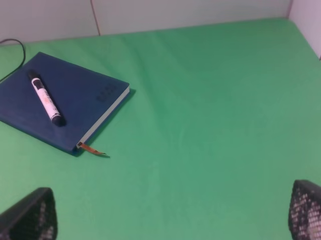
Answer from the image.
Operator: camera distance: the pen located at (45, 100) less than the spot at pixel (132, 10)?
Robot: Yes.
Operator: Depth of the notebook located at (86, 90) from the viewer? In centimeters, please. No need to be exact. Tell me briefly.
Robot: 52cm.
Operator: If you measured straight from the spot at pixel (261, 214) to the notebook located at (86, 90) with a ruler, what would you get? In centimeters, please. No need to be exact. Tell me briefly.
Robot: Around 33cm.
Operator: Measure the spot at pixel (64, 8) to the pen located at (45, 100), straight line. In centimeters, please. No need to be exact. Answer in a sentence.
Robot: It's about 21cm.
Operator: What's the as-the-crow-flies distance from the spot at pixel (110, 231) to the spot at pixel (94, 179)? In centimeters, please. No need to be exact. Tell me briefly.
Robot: Looks like 8cm.
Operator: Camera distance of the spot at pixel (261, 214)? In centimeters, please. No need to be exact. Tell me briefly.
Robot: 38cm from the camera.
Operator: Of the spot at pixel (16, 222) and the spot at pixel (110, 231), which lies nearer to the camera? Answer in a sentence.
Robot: That would be the spot at pixel (16, 222).
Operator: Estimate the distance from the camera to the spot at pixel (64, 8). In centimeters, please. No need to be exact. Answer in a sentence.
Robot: I'd estimate 59cm.
